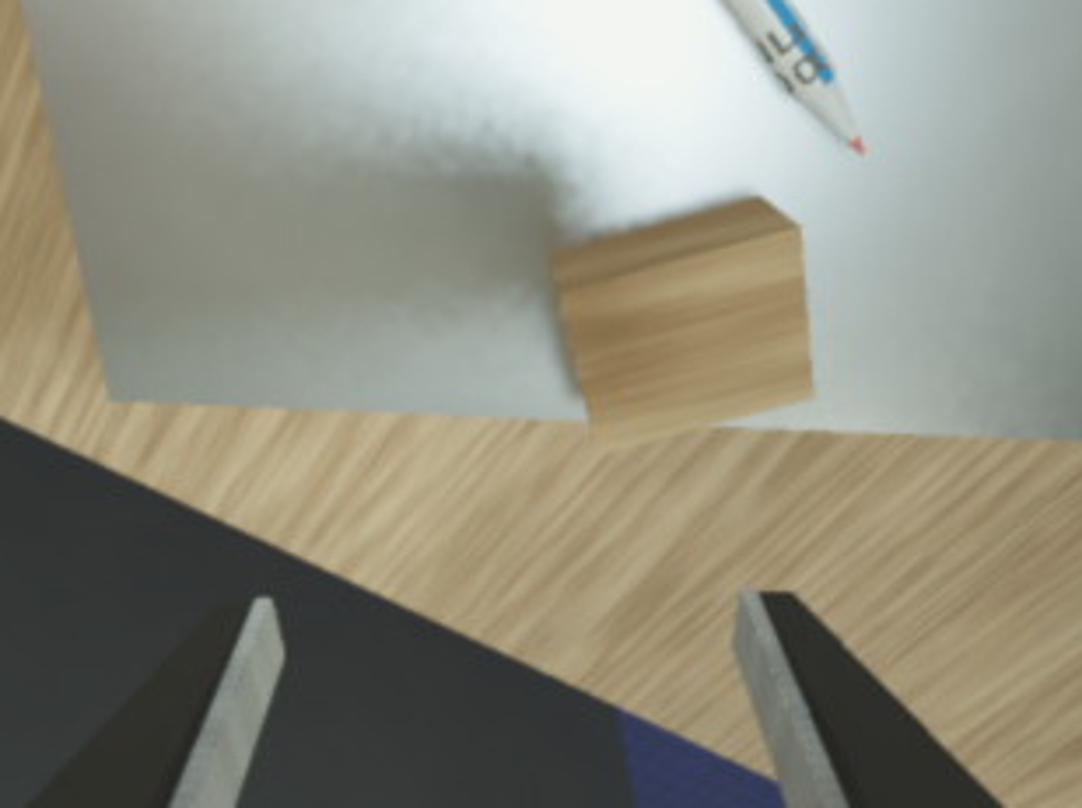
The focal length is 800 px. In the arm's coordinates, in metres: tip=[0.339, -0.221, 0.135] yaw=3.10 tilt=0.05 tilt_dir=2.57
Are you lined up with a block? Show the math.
Block: at (688, 323)
Spot straight below the gripper: (485, 286)
Error right in the image ≈ 0.038 m
Error up in the image ≈ 0.000 m
Image right, in the arm's axes = (cos(yaw), sin(yaw)) = (cos(3.10), sin(3.10)) = (-0.999, 0.042)
Image up, in the arm's axes = (-sin(yaw), cos(yaw)) = (-0.042, -0.999)
Move = error right * image right + error up * image up = 0.038 * (-0.999, 0.042) + 0.000 * (-0.042, -0.999) = (-0.038, 0.002) m
Target = tip + move = (0.339, -0.221) + (-0.038, 0.002) = (0.301, -0.219) m
Length of the move = sqrt((-0.038)^2 + 0.002^2) = 0.038 m
Lined up (within 0.02 m)? 0.038 >= 0.02, so no
